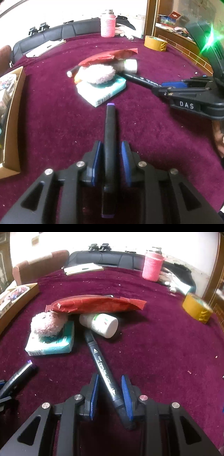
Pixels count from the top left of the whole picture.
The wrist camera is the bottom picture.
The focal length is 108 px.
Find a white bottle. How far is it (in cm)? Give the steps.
Location: (100, 324)
Opposite edges: (94, 332), (102, 313)
Span in pixels = √((102 - 94)² + (332 - 313)²) = 21 px
Actual span ≈ 3.0 cm
Distance from the camera = focal length × actual span / span in pixels = 108 × 3.0 / 21 = 15.4 cm
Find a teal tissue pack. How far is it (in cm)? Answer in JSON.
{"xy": [53, 344], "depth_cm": 13.5}
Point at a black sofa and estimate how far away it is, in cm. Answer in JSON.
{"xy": [103, 258], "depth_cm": 102.9}
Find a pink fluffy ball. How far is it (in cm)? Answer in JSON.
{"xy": [47, 324], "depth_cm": 12.3}
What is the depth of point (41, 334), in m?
0.123
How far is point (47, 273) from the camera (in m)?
1.055
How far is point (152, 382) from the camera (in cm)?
12.9
